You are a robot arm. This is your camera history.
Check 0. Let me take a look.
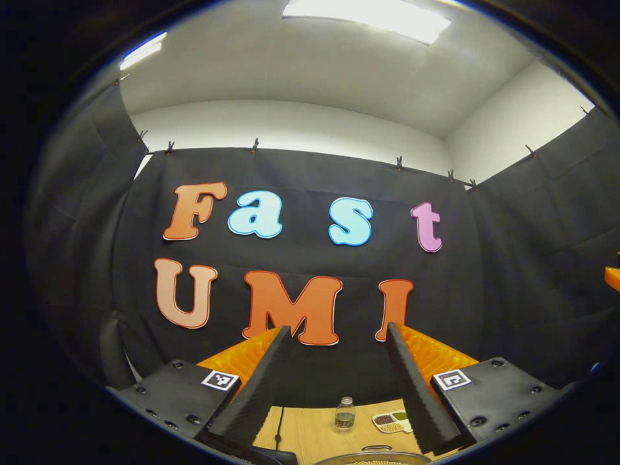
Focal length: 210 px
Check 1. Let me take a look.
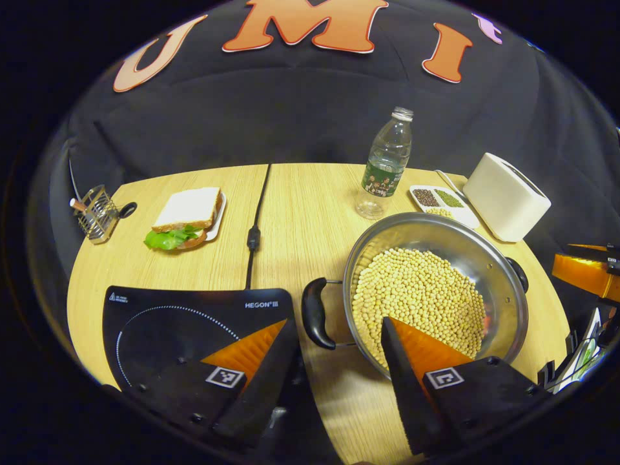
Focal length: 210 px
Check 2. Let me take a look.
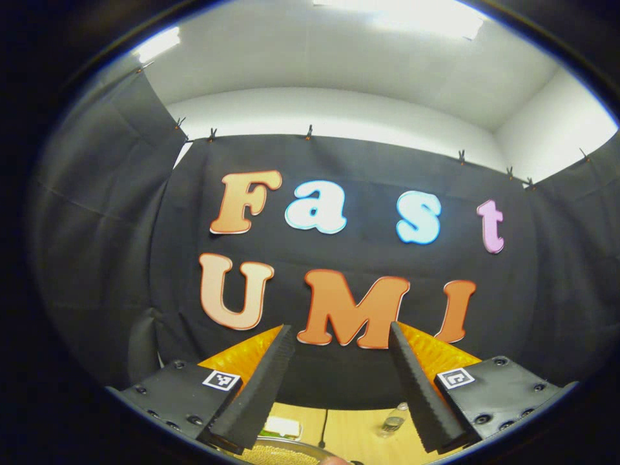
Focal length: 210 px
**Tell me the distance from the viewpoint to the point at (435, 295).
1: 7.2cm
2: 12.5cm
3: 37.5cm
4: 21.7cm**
3: 37.5cm

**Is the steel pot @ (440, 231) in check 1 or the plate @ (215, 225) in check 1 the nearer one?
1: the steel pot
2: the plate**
1: the steel pot

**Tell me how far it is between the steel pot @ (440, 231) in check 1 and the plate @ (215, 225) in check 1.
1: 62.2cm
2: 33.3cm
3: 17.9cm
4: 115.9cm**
2: 33.3cm

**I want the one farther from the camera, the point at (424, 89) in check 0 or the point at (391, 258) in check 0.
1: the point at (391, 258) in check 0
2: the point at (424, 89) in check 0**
2: the point at (424, 89) in check 0

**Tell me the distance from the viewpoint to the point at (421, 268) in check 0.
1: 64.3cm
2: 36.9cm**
1: 64.3cm

